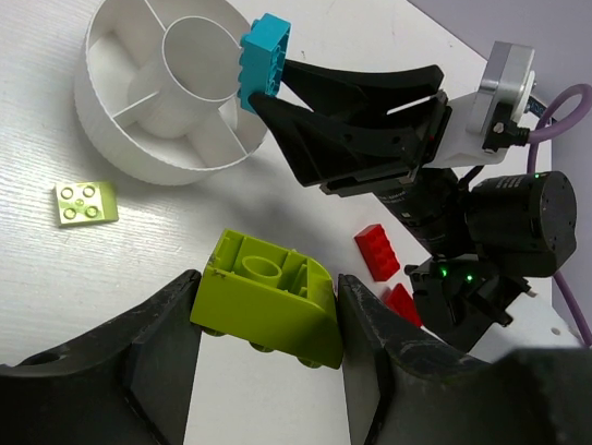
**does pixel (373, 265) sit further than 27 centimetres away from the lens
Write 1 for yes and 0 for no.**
1

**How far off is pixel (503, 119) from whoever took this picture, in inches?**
~9.7 inches

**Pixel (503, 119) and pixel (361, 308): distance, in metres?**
~0.189 metres

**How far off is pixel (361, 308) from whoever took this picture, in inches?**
~4.2 inches

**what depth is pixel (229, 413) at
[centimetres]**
~40.3 centimetres

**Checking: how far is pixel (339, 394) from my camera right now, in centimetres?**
~48.0 centimetres

